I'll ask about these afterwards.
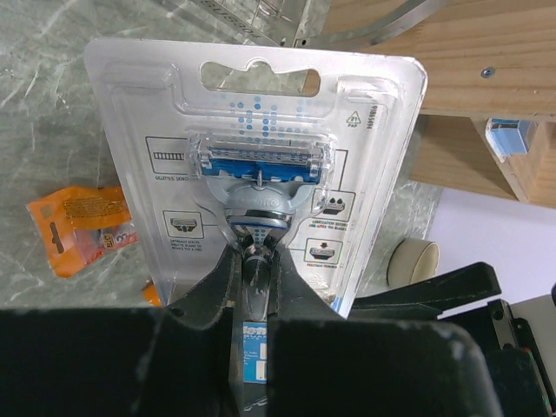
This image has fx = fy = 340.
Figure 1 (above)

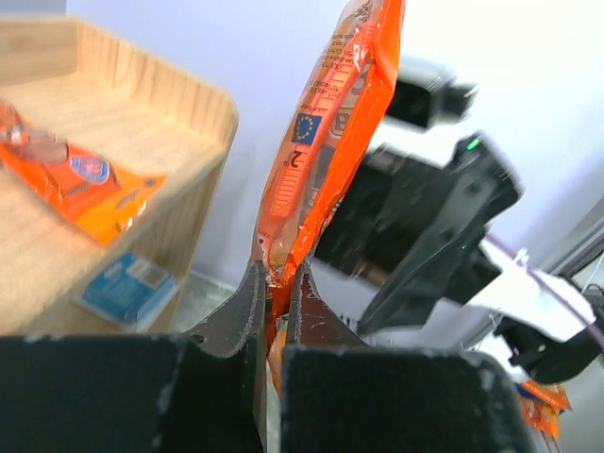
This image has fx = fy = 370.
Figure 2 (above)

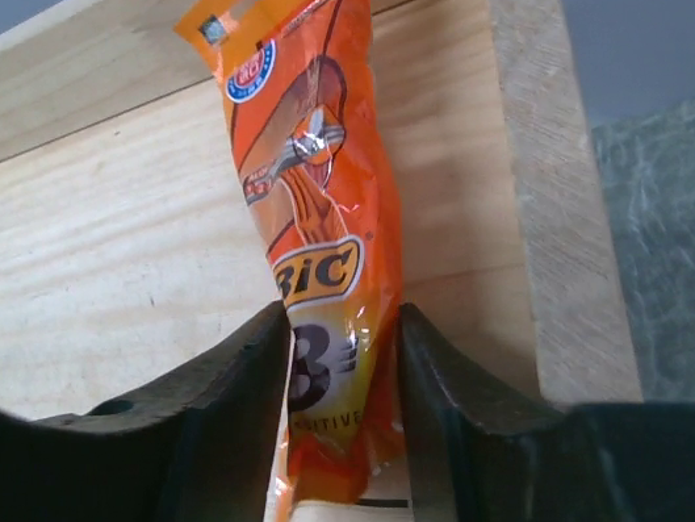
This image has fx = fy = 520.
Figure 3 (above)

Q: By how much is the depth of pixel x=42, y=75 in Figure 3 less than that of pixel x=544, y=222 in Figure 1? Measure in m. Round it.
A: 0.54 meters
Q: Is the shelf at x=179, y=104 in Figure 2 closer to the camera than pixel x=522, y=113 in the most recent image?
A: no
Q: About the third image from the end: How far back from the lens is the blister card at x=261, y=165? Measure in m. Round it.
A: around 0.12 meters
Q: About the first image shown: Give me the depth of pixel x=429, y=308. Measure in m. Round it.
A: around 0.22 meters
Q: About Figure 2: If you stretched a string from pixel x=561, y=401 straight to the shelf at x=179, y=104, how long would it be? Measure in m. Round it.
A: around 1.09 meters
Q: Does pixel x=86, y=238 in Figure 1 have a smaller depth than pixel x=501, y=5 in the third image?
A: no
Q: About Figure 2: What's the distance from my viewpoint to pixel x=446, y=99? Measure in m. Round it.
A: around 0.24 meters
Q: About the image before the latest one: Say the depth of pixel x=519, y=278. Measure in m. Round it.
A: around 0.39 meters
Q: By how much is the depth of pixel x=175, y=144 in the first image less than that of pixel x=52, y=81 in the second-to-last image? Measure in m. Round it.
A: 0.25 meters
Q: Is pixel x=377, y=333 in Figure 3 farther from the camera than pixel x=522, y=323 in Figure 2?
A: no
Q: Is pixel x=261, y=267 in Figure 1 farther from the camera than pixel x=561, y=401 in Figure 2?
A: no
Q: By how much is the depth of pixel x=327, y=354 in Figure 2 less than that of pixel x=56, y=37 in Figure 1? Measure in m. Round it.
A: 0.21 meters
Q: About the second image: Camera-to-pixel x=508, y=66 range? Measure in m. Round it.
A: around 0.60 meters
